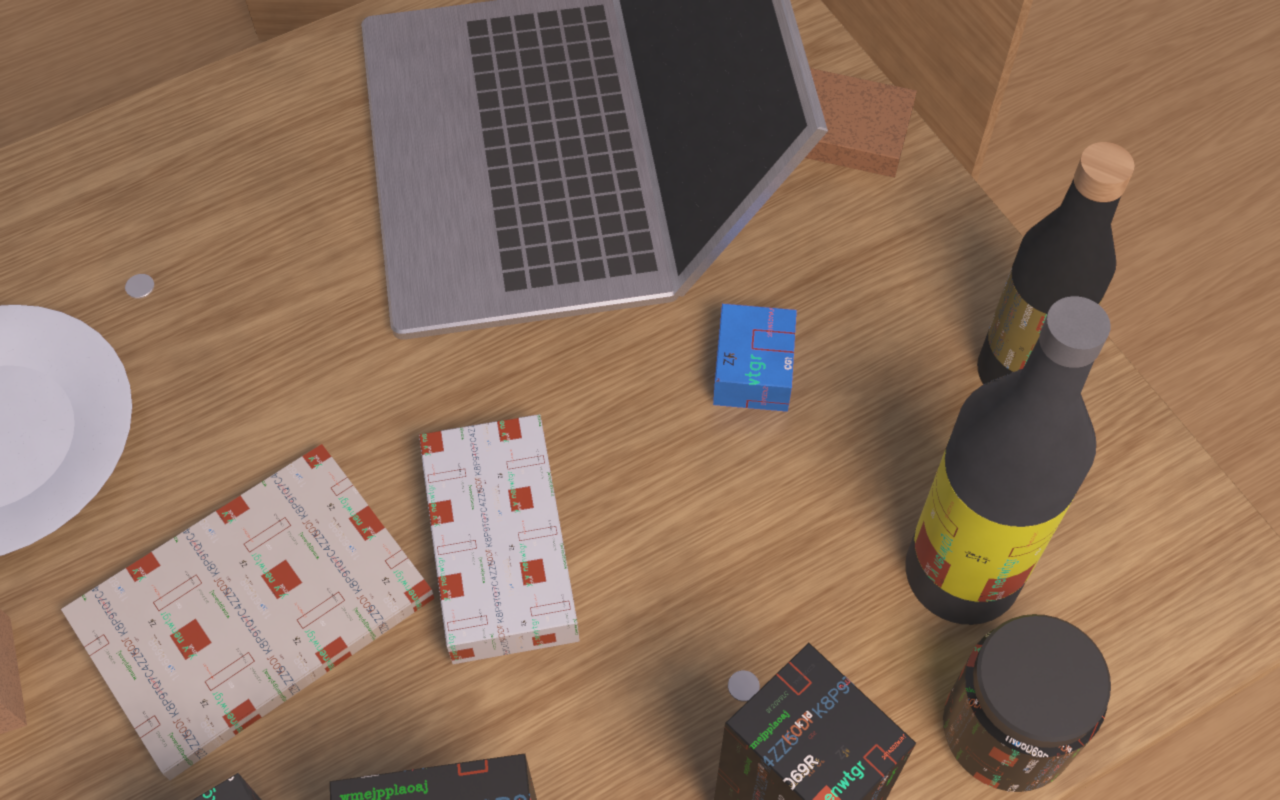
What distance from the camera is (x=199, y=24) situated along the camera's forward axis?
6.983 feet

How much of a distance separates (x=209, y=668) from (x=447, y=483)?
18.7 centimetres

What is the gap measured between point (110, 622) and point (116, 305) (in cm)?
25.4

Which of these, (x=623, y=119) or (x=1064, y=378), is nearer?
(x=1064, y=378)

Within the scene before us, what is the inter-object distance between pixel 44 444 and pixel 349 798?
0.43 meters

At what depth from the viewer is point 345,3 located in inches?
80.31

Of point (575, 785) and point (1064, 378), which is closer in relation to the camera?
point (1064, 378)

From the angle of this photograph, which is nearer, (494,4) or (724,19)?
(724,19)

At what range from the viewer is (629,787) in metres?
0.91

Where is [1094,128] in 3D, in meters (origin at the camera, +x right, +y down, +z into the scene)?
(0.616, -0.368, 2.026)

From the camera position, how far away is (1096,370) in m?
1.05

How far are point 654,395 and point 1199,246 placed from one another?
115.4cm

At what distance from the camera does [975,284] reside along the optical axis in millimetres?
1087

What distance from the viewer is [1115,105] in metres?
2.05

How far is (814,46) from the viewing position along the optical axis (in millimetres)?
1201

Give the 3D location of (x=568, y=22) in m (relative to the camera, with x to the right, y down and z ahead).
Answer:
(-0.057, -0.303, 1.198)

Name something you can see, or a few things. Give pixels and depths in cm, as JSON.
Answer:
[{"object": "coin", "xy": [139, 286], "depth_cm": 108.8}]

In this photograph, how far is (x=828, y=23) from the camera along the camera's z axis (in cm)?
121.3
